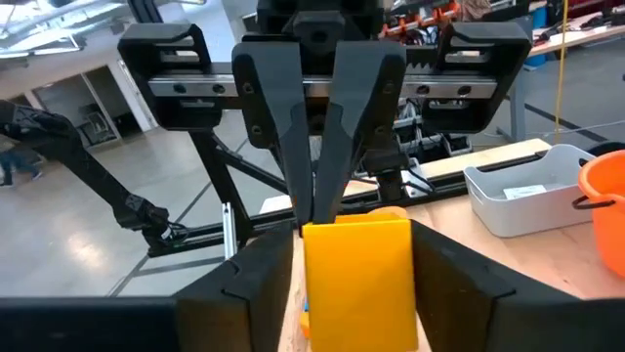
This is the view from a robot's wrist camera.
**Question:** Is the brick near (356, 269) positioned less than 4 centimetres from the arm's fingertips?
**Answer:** Yes.

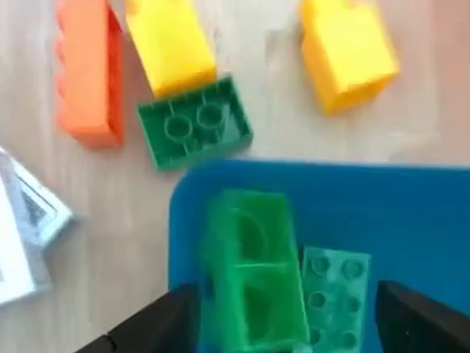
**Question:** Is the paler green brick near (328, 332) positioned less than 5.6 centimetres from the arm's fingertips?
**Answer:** No.

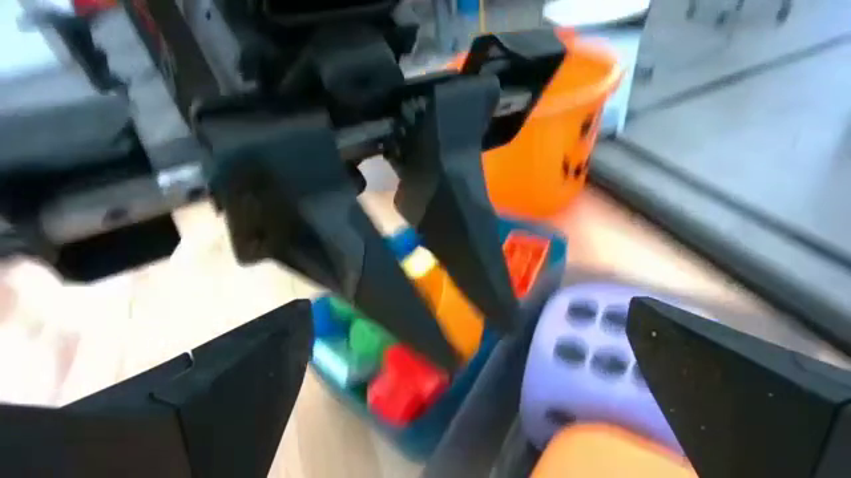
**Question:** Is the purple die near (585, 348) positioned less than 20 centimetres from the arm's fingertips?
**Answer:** Yes.

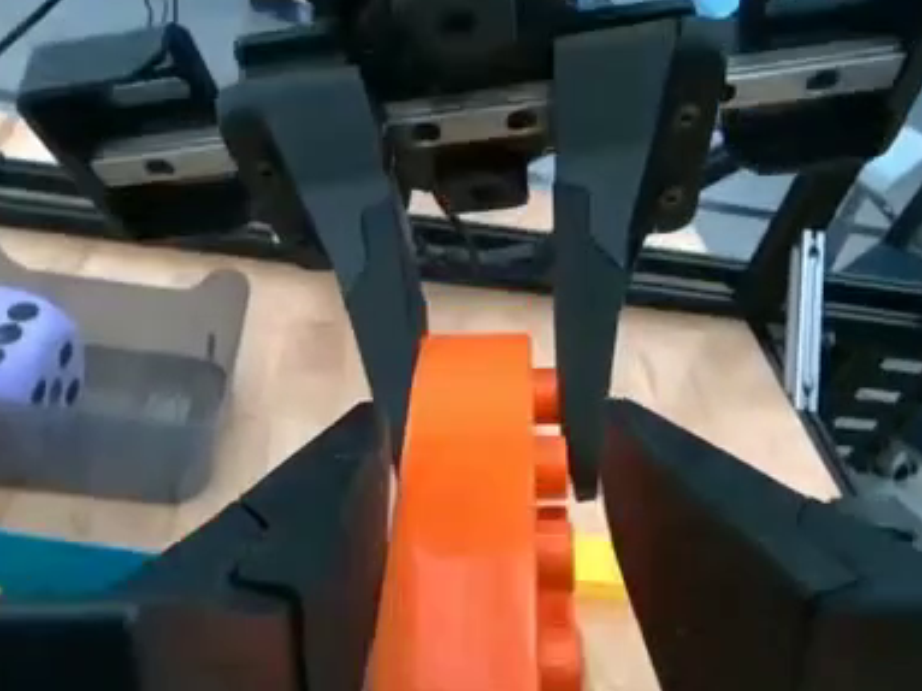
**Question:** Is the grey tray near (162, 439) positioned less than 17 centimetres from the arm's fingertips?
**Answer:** No.

